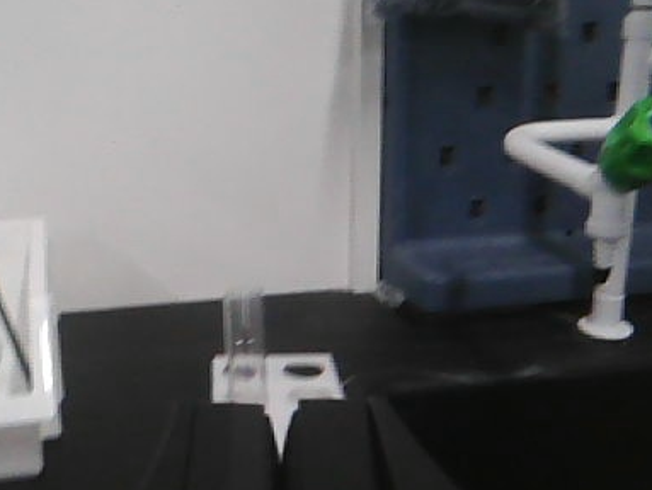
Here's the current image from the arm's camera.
Work out how far the spot at pixel column 111, row 390 is from the camera's viewpoint. Give it in metres.
The depth is 0.64 metres.
How far back from the lens is the spot at pixel column 508, row 160? Give it in metres.
The camera is 0.83 metres from the spot at pixel column 508, row 160.
Let me know the depth of the spot at pixel column 259, row 16. Give it in metres.
About 0.75 metres.
Could you check if the spot at pixel column 137, row 303 is closer to the camera than 0.5 metres? True or false?
False
How far into the scene is the spot at pixel column 315, row 104, counting from the camera? Give it in metres.
0.79 metres.
Measure how far the spot at pixel column 128, row 262 and the spot at pixel column 508, row 160 are from each other. Give it in metres.
Around 0.38 metres, point to point.
